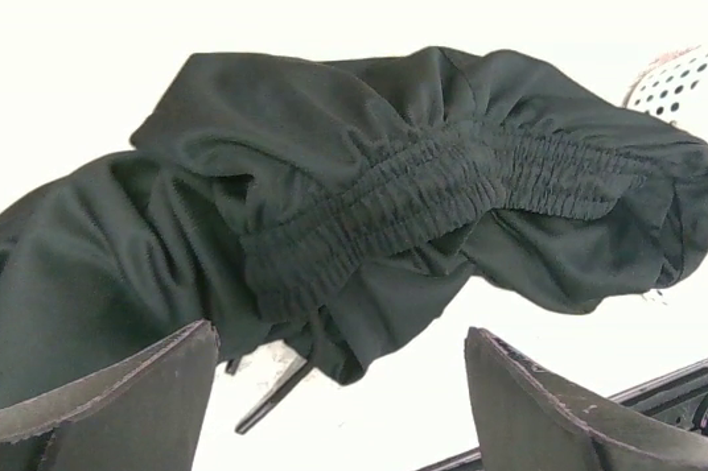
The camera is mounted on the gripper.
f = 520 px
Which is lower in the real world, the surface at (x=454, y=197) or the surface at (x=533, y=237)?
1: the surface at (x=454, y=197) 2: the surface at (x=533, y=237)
2
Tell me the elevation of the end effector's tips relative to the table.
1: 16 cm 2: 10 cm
1
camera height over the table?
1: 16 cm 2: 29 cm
2
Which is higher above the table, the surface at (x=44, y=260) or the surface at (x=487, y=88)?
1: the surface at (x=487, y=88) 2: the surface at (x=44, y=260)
1
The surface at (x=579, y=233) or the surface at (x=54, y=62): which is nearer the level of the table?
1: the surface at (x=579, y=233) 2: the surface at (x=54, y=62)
2
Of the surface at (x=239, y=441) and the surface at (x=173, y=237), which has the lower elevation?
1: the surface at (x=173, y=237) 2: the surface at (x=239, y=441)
2
